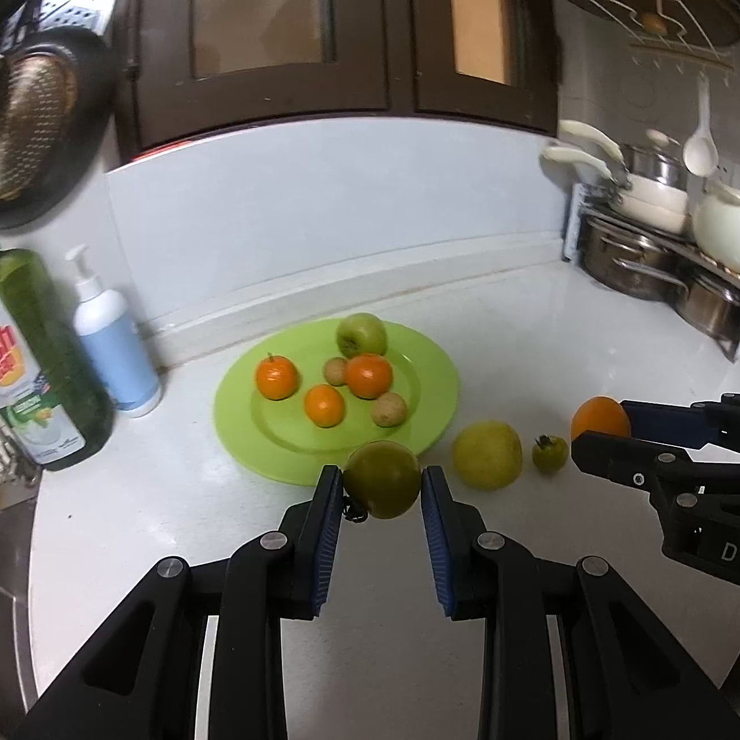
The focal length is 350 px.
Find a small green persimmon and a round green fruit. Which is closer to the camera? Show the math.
Small green persimmon: at (549, 453), depth ≈ 23.4 cm
Round green fruit: at (383, 479), depth ≈ 11.5 cm
Depths: 11.5 < 23.4
Answer: round green fruit
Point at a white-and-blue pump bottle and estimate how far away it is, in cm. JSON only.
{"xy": [112, 348], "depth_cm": 25.5}
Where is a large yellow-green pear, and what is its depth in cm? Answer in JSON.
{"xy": [486, 454], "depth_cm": 21.6}
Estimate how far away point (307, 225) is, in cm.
38.0
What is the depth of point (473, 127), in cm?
38.6
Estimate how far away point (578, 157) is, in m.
0.424
